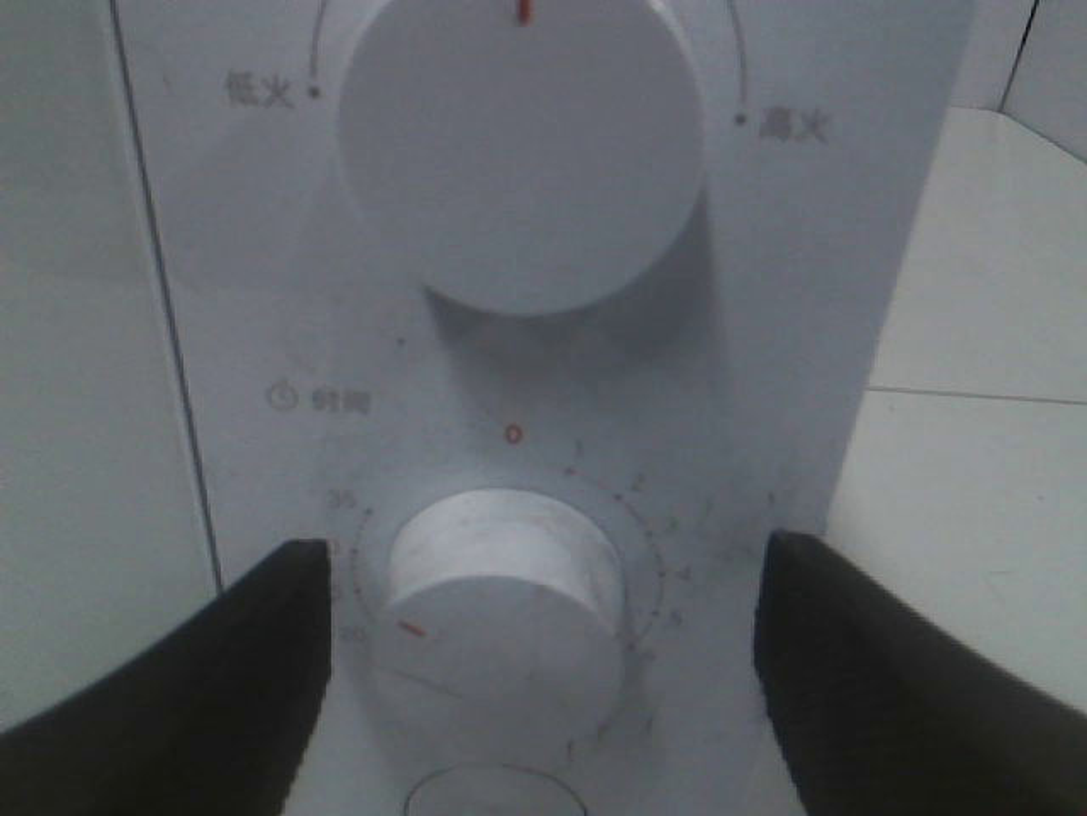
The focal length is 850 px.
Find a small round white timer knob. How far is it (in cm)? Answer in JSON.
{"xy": [501, 604], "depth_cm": 11.4}
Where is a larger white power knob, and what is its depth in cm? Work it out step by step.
Pixel: (518, 145)
Edges: (337, 158), (704, 158)
Size in the image = 704 - 337 = 367 px
Real size ≈ 3.7 cm
Depth = focal length · real size / size in the image = 850 · 3.7 / 367 = 8.6 cm
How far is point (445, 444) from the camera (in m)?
0.120
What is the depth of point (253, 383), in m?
0.117
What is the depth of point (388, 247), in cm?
9.0
